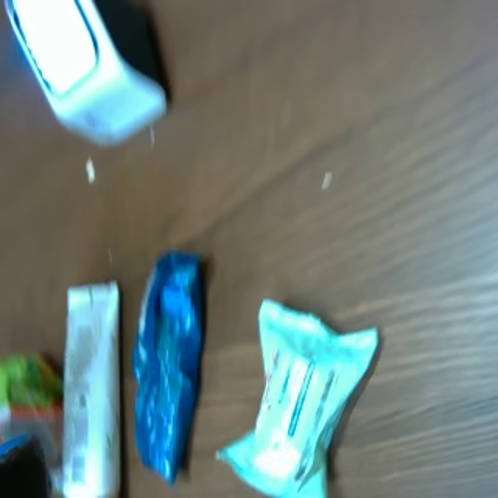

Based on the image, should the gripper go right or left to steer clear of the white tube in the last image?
Right

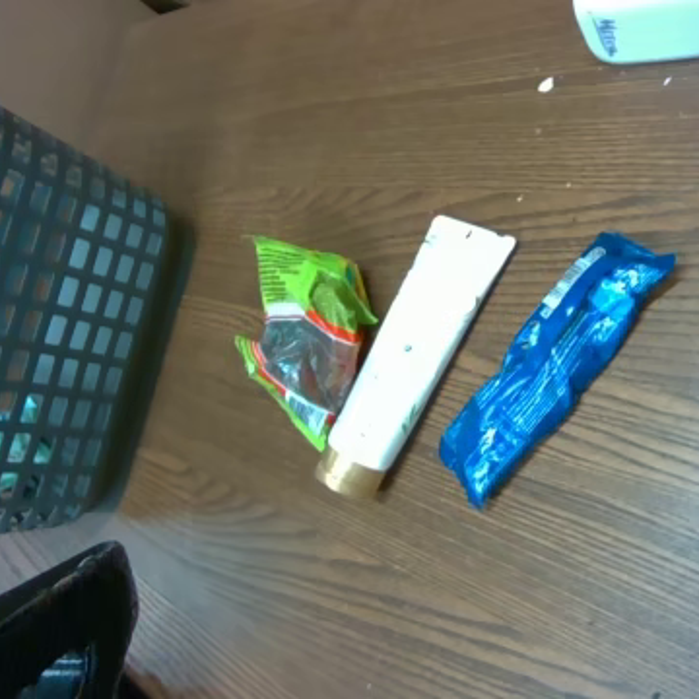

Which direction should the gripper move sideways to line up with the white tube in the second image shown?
Right

